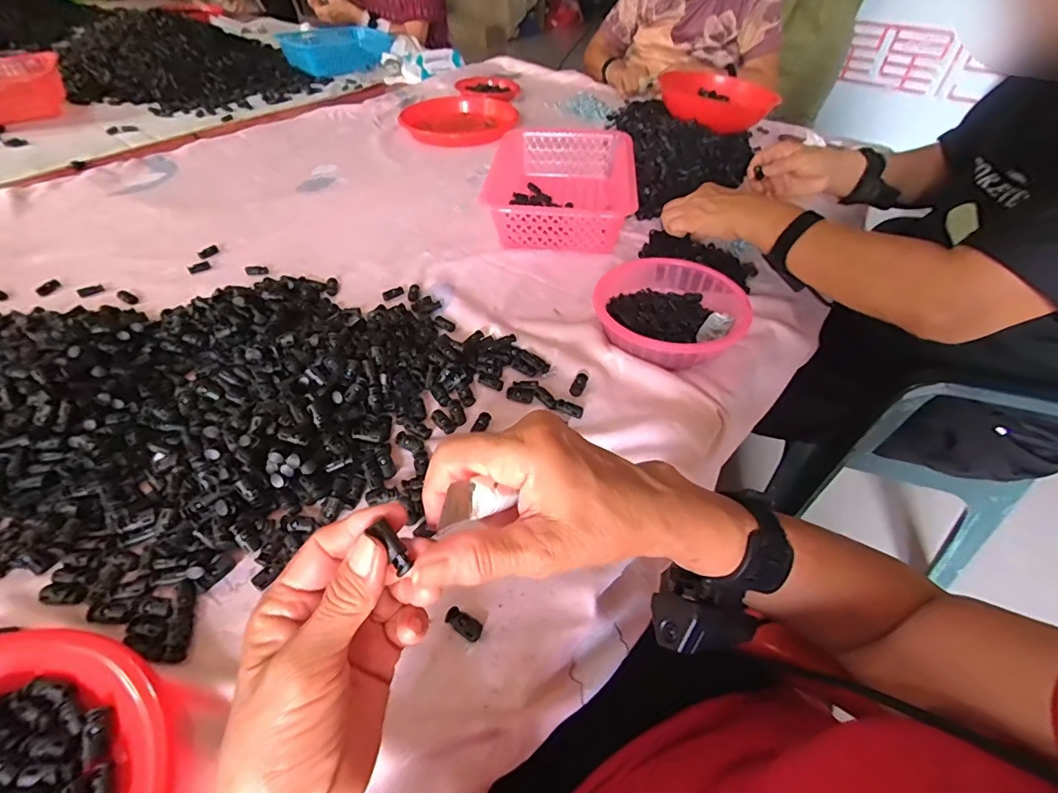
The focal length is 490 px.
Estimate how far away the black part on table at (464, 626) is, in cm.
34.5
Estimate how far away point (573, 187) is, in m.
0.74
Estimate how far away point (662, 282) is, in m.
0.55
